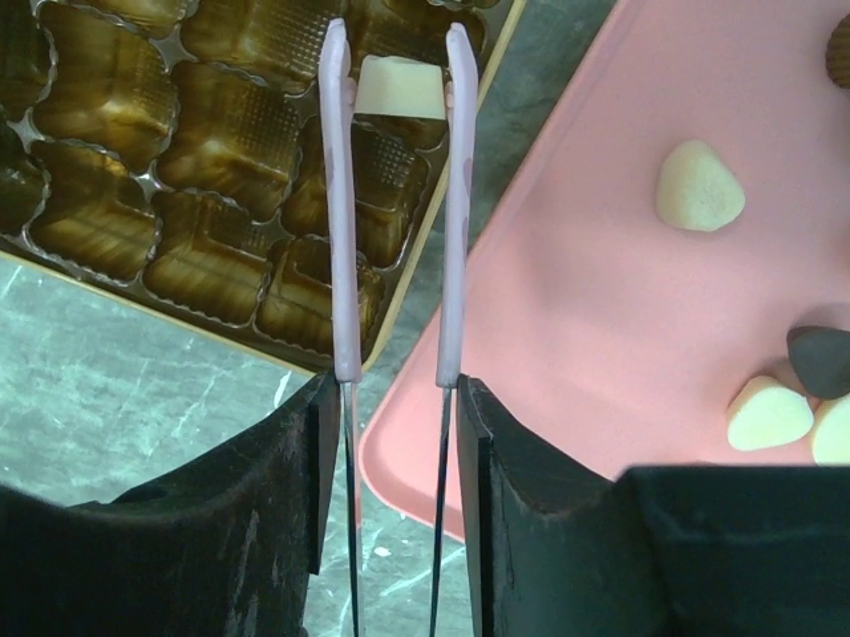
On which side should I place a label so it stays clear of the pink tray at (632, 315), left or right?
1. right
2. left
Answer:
2.
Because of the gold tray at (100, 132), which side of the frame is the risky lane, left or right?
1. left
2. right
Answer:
1.
